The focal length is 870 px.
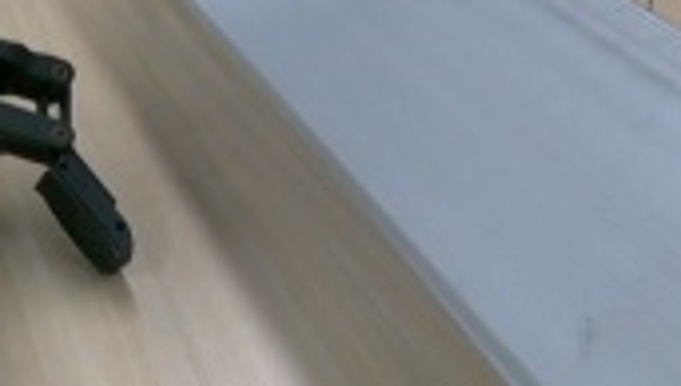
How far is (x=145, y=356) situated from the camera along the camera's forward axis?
273 mm

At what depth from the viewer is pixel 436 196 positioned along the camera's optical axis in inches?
11.98

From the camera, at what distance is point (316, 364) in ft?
0.878

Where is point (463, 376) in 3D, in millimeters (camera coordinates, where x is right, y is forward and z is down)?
(36, 262, 55)

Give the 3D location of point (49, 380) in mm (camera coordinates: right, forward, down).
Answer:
(-92, 268, 59)

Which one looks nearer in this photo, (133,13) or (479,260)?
(479,260)

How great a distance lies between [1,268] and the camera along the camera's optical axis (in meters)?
0.303

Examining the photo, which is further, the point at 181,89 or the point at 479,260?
the point at 181,89

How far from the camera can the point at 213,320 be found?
0.925 feet

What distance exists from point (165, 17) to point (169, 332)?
19.2 centimetres

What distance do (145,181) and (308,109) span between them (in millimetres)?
69

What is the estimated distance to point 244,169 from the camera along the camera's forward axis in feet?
1.092

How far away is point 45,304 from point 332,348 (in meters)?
0.100

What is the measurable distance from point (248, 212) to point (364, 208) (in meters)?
0.042

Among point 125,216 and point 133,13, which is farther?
point 133,13

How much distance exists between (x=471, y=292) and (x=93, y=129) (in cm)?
17.6

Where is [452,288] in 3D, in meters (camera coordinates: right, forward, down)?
(0.034, 0.276, 0.030)

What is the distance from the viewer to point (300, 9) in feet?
1.287

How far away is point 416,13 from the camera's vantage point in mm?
387

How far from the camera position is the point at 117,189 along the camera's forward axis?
0.329 meters

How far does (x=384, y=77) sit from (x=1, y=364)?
0.182m
